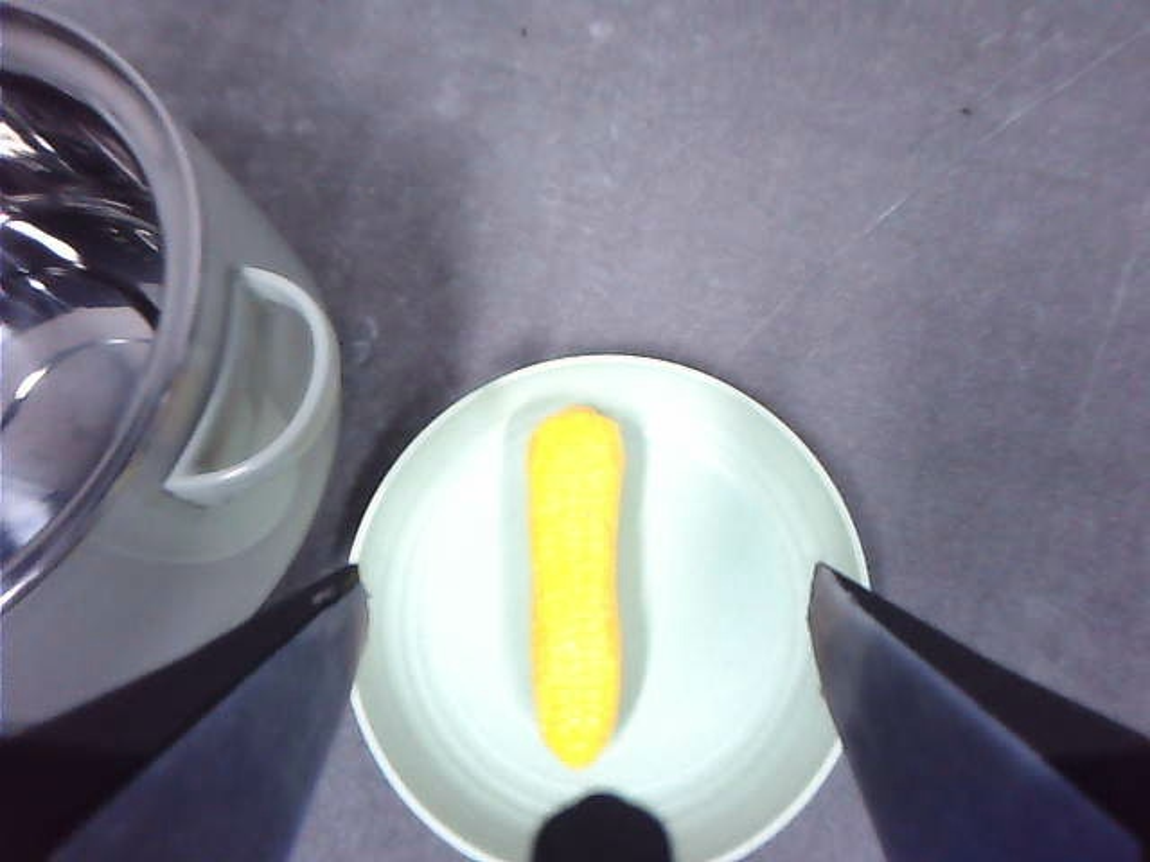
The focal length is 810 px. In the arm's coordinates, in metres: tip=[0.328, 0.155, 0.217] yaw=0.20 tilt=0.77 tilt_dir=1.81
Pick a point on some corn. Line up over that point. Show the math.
Corn: at (577, 444)
Spot straight below the gripper: (597, 684)
Error right in the picture: about -0.009 m
Error up in the picture: about 0.087 m
Picture right, in the arm's axes = (cos(yaw), sin(yaw)) = (cos(0.20), sin(0.20)) = (0.980, 0.199)
Picture up, in the arm's axes = (-sin(yaw), cos(yaw)) = (-0.199, 0.980)
Move = error right * picture right + error up * picture up = -0.009 * (0.980, 0.199) + 0.087 * (-0.199, 0.980) = (-0.026, 0.083) m
Goal = tip + move = (0.328, 0.155) + (-0.026, 0.083) = (0.302, 0.238) m
Length of the move = sqrt((-0.026)^2 + 0.083^2) = 0.087 m
Lined up already (within 0.02 m)? 0.087 >= 0.02, so no
